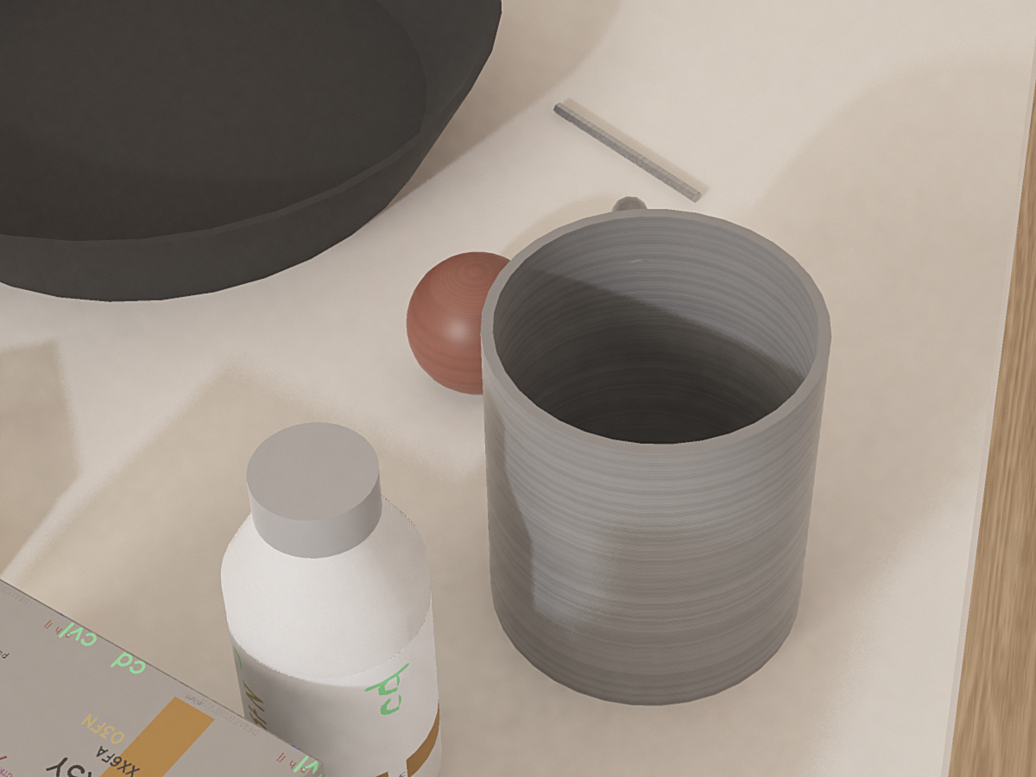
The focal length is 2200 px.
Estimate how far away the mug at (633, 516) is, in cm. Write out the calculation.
True size ≈ 13.1 cm
Edges: (611, 701), (670, 209)
Size in pixels = √((670 − 611)² + (701 − 209)²) = 496 px
Depth = focal length × true size ÷ size in pixels = 2200 × 13.1 ÷ 496 = 58.1 cm
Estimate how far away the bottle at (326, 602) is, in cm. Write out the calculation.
True size ≈ 4.8 cm
Edges: (226, 610), (430, 595)
Size in pixels = √((430 − 226)² + (610 − 595)²) = 205 px
Depth = focal length × true size ÷ size in pixels = 2200 × 4.8 ÷ 205 = 51.5 cm
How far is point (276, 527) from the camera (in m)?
0.493
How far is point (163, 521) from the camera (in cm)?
63.6
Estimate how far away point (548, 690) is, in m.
0.592
